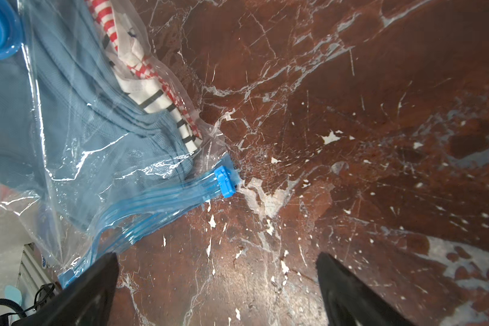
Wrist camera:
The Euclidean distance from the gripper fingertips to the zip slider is 0.121 metres.
